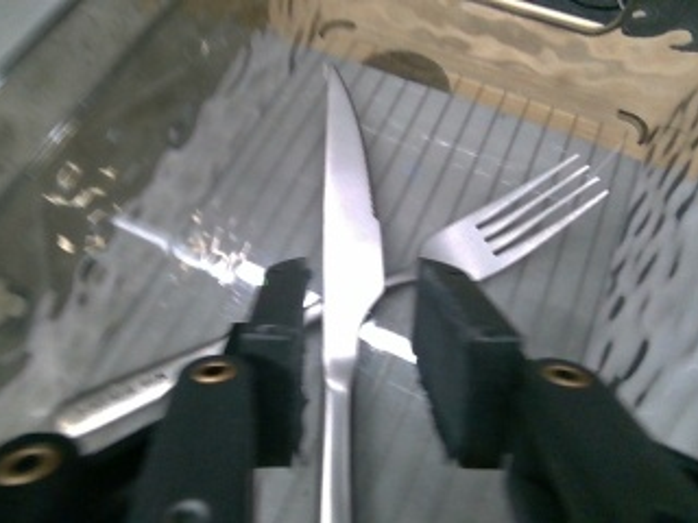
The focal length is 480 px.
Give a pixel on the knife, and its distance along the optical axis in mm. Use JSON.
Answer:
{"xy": [350, 251], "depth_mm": 167}

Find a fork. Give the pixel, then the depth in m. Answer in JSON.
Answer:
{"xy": [507, 223], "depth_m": 0.183}

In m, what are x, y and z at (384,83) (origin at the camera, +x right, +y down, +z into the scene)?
(0.015, -0.078, 0.210)

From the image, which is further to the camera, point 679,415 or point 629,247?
point 629,247

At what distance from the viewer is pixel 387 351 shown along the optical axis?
0.532ft

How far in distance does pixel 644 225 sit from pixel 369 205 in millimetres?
94

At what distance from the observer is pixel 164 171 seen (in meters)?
0.167

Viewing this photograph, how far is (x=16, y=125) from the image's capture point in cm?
11.3

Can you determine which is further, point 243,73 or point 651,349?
point 243,73

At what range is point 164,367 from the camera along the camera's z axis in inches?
6.07

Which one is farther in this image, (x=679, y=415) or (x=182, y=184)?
(x=182, y=184)

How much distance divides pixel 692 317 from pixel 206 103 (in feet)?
0.541

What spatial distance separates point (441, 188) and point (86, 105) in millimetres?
127

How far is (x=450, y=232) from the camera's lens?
0.590 ft

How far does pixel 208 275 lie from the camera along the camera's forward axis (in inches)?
6.70

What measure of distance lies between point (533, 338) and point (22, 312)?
168 millimetres

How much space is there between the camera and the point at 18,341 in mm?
147

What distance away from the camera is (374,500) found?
0.144 meters

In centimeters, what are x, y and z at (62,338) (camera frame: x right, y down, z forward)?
(-9.9, 2.7, 15.6)
